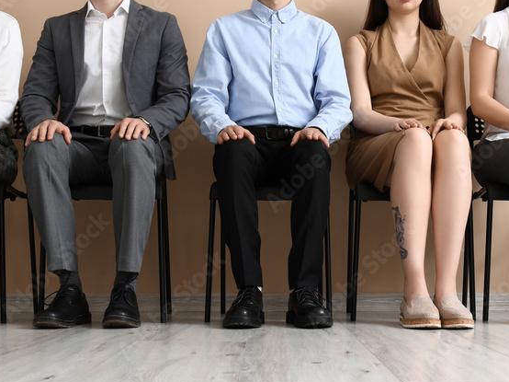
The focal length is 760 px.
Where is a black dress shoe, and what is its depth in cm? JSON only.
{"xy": [64, 310], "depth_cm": 224.7}
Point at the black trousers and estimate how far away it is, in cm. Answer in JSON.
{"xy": [293, 184], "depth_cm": 237.5}
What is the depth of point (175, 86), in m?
2.54
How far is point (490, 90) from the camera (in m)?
2.56
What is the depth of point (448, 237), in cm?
229.2
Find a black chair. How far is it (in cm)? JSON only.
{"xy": [490, 197], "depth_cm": 247.6}
